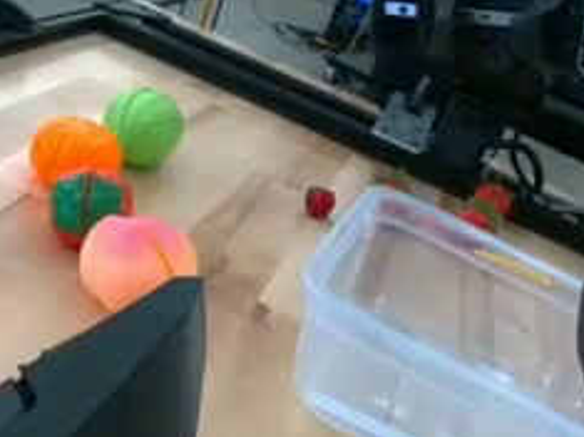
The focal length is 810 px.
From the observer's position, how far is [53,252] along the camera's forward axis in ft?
1.15

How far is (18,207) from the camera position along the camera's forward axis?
367mm

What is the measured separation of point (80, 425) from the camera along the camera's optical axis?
0.07m

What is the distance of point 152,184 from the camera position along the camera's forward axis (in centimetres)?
42.4

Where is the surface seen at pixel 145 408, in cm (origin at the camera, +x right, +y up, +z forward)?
(-1.4, -1.9, 8.1)

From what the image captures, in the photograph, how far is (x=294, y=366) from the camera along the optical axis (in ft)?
1.11

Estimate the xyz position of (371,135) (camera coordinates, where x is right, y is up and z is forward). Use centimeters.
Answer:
(5.9, 6.1, 58.6)

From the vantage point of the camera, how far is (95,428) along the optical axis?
69mm

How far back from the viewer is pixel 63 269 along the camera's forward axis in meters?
0.34

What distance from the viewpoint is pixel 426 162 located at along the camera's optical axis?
59.4 centimetres

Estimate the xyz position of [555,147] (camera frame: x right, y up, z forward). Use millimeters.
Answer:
(241, 65, 723)

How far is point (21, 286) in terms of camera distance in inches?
12.83
